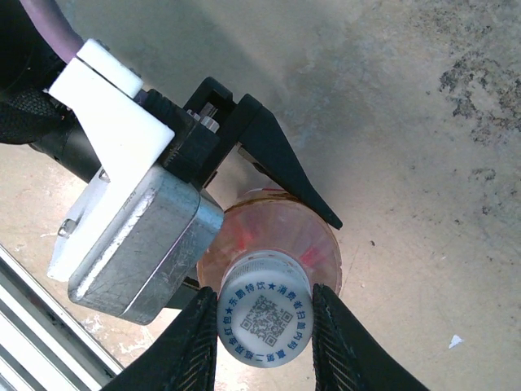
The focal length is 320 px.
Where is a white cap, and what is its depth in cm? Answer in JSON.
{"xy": [264, 307], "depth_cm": 9.5}
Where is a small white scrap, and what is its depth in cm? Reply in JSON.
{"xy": [457, 340], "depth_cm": 28.3}
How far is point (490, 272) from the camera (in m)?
0.28
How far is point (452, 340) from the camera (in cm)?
28.3
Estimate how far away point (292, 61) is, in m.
0.27
